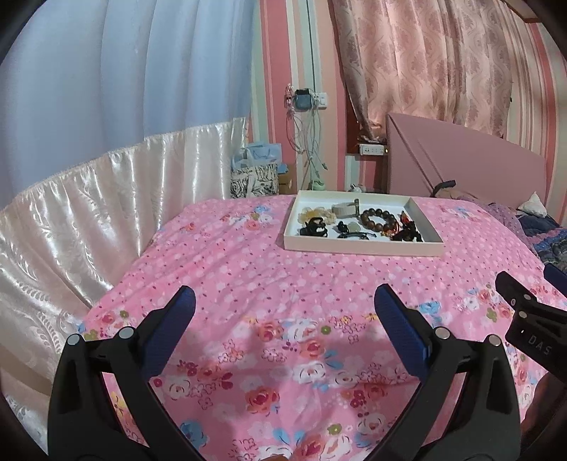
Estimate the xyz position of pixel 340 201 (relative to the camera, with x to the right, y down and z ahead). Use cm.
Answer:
(15.7, -6.8, 58.9)

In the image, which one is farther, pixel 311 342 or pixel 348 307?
pixel 348 307

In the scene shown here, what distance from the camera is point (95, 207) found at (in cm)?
28.1

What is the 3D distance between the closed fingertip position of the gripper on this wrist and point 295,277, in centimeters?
23.0

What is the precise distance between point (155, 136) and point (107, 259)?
1.046 feet

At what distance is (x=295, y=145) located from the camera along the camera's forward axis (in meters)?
1.184

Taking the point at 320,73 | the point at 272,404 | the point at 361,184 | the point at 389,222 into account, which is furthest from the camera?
the point at 361,184

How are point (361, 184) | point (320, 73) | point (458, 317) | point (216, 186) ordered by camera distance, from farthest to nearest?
point (361, 184), point (320, 73), point (216, 186), point (458, 317)

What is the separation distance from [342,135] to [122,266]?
117.3 cm

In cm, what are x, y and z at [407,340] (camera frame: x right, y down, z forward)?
(5.0, 4.6, 6.9)

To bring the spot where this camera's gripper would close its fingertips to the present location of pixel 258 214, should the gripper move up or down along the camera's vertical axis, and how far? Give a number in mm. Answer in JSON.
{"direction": "up", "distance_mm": 63}

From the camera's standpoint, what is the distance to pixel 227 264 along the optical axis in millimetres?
382

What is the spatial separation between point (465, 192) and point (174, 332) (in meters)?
1.550

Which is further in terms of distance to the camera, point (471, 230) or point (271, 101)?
point (271, 101)

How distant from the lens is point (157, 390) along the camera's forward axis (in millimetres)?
170

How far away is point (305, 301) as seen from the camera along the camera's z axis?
30.6 cm

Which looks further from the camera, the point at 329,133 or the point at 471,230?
the point at 329,133

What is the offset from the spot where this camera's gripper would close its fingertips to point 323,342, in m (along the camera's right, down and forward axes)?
(0.050, 0.109, 0.111)

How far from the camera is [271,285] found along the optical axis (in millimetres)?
337

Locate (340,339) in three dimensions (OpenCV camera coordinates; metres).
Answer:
(0.072, 0.142, 0.242)

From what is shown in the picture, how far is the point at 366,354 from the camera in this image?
0.708ft

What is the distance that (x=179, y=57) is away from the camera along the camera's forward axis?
393 mm

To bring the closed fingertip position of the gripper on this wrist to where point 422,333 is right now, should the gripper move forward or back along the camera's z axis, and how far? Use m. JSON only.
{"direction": "back", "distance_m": 0.068}

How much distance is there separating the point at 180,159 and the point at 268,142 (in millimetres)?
726

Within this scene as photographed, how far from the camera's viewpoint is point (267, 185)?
878 mm

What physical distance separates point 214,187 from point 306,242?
0.445 metres

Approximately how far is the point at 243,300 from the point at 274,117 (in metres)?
1.075
